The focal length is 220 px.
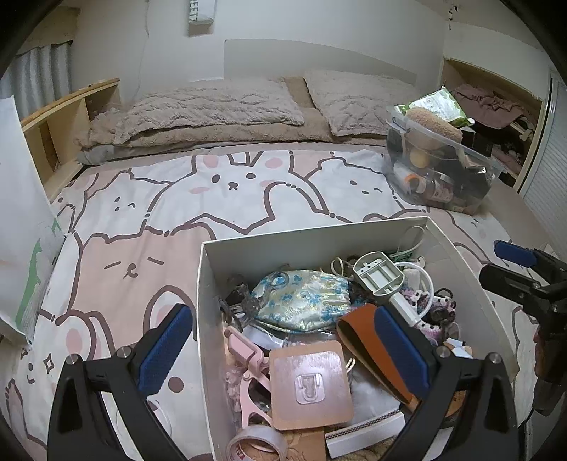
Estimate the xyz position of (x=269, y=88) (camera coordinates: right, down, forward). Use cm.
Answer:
(-4.7, -62.3, 71.7)

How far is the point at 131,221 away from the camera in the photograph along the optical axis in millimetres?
372

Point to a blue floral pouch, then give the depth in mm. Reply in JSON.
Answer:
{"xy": [301, 300], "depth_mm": 202}

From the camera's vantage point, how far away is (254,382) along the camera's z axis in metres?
0.166

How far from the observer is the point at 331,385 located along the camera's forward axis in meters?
0.142

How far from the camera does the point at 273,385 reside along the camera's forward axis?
0.148 metres

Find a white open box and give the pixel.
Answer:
[209,284]

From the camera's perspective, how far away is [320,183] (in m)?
0.502

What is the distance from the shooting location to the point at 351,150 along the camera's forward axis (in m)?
0.643

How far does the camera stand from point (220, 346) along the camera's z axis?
18.9 centimetres

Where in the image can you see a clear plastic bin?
(439,167)

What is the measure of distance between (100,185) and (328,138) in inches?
30.14

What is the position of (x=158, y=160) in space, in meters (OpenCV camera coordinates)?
(-0.367, -0.247, 0.547)

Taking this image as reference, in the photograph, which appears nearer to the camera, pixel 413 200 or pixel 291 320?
pixel 291 320

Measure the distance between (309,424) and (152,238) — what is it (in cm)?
37.8

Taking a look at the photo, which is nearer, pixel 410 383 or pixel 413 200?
pixel 410 383

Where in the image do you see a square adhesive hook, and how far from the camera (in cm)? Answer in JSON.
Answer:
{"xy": [310, 385], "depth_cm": 14.4}

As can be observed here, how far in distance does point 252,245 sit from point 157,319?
17.8cm

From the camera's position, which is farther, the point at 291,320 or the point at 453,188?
the point at 453,188

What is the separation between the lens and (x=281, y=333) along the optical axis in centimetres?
19.7

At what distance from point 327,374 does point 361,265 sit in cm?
15.1
